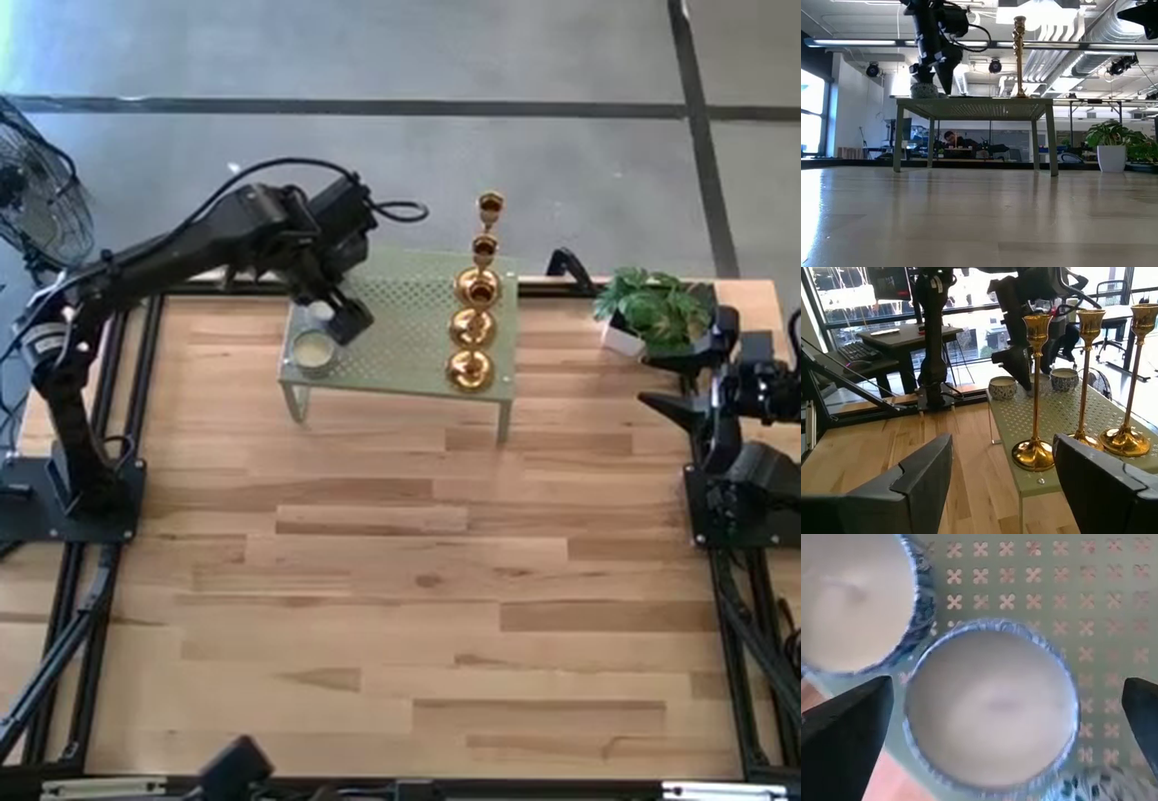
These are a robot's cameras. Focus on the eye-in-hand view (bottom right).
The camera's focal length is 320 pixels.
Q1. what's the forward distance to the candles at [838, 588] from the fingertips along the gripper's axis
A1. 0.9 centimeters

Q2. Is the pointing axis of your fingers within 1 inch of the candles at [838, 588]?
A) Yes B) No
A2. B

